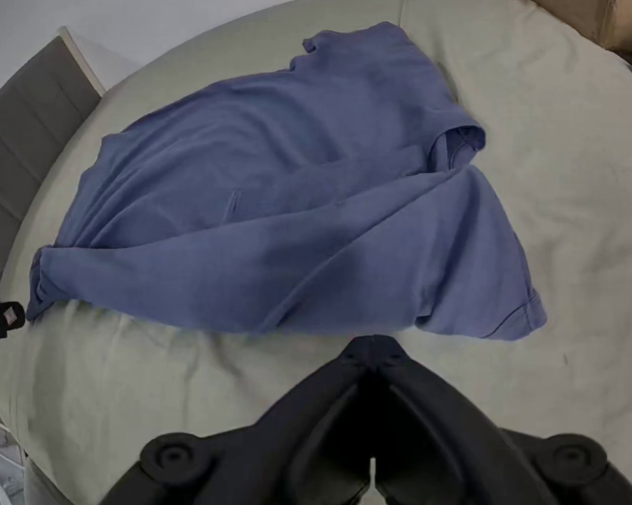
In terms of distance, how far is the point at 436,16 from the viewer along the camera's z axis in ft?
1.170

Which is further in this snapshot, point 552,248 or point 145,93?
point 145,93

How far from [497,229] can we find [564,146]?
14.4 centimetres

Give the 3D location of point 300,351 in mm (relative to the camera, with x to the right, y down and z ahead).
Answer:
(-11, 63, 179)

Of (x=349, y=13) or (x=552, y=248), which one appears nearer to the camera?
(x=552, y=248)

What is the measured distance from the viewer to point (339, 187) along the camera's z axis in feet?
0.712

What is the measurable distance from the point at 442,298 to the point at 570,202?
0.454 feet

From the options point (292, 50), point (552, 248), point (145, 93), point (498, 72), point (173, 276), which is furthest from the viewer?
point (145, 93)

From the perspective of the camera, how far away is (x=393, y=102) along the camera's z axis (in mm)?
248

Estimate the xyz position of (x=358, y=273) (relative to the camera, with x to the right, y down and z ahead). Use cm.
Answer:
(2.4, 1.2, 16.3)

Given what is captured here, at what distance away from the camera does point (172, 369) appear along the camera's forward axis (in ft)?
0.672

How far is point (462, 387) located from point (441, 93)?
0.793 ft

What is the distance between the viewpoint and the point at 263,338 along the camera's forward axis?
0.191 m

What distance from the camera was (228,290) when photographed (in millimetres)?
197

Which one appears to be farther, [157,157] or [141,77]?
[141,77]

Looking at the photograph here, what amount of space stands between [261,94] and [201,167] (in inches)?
5.04

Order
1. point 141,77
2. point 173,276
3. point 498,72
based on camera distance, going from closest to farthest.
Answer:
point 173,276, point 498,72, point 141,77

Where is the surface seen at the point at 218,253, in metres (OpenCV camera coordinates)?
(-0.072, 0.001, 0.206)

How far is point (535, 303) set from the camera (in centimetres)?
13.3

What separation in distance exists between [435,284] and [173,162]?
0.313m

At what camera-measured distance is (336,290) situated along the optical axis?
0.549 ft

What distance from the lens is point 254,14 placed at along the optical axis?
67.1 cm

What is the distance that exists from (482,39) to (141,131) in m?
0.574
